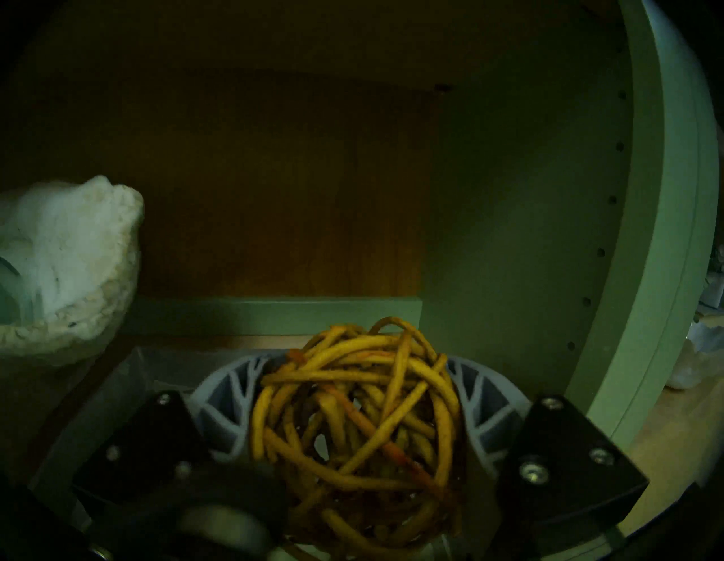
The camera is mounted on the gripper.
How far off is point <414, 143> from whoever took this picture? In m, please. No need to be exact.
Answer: 0.35m
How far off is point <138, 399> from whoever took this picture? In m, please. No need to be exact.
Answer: 0.23m
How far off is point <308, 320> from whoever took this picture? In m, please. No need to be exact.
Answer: 0.39m
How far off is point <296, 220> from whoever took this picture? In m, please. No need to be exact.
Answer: 0.36m
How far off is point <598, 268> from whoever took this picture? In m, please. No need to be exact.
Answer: 0.15m
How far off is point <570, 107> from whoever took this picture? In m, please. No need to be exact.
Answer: 0.16m
